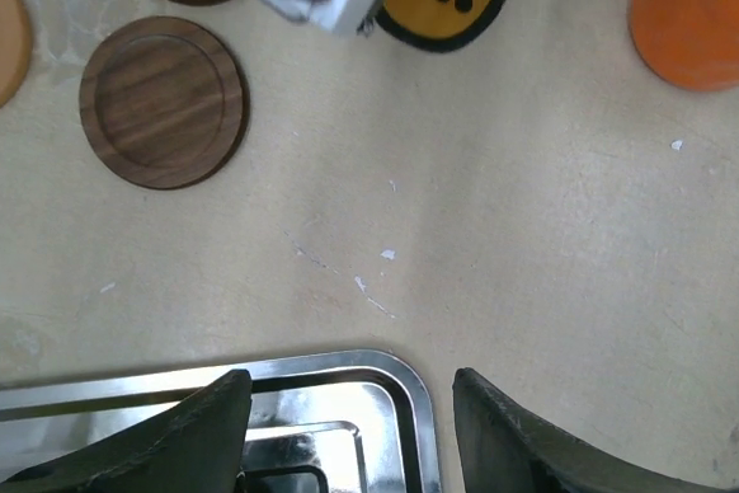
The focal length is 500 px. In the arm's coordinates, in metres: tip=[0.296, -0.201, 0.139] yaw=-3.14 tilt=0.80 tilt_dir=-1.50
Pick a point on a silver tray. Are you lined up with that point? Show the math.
Silver tray: pixel (342, 441)
Going straight down, the gripper lands at: (376, 336)
Gap right in the picture: about -0.019 m
Gap up in the picture: about -0.059 m
Picture right, in the arm's axes = (cos(yaw), sin(yaw)) = (cos(-3.14), sin(-3.14)) = (-1.000, -0.002)
Picture up, in the arm's axes = (-sin(yaw), cos(yaw)) = (0.002, -1.000)
Move = gap right * picture right + gap up * picture up = -0.019 * (-1.000, -0.002) + (-0.059) * (0.002, -1.000) = (0.019, 0.059) m
New position = tip + move = (0.296, -0.201) + (0.019, 0.059) = (0.315, -0.142) m
Length of the move = sqrt(0.019^2 + 0.059^2) = 0.062 m
Lined up (within 0.02 m)? 0.062 >= 0.02, so no
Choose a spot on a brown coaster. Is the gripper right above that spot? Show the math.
Brown coaster: pixel (164, 90)
Going straight down, the gripper lands at: (376, 336)
Gap right in the picture: about -0.112 m
Gap up in the picture: about 0.131 m
Picture right, in the arm's axes = (cos(yaw), sin(yaw)) = (cos(-3.14), sin(-3.14)) = (-1.000, -0.002)
Picture up, in the arm's axes = (-sin(yaw), cos(yaw)) = (0.002, -1.000)
Move = gap right * picture right + gap up * picture up = -0.112 * (-1.000, -0.002) + 0.131 * (0.002, -1.000) = (0.112, -0.131) m
New position = tip + move = (0.296, -0.201) + (0.112, -0.131) = (0.408, -0.332) m
Length of the move = sqrt(0.112^2 + (-0.131)^2) = 0.172 m
Lined up (within 0.02 m)? 0.172 >= 0.02, so no
